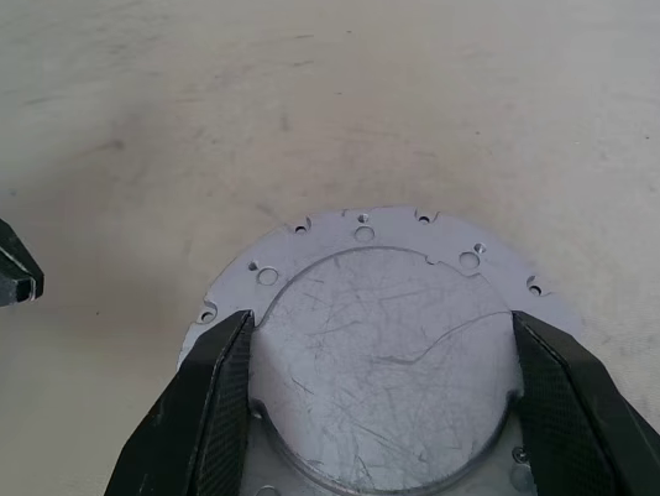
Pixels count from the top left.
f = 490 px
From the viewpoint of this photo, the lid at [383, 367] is 10 centimetres away.
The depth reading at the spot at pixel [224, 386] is 8 centimetres.
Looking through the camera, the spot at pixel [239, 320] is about 10 centimetres away.
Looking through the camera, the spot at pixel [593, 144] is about 18 centimetres away.
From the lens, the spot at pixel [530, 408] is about 9 centimetres away.
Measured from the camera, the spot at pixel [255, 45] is 24 centimetres away.
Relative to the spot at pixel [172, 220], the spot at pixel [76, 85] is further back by 6 centimetres.
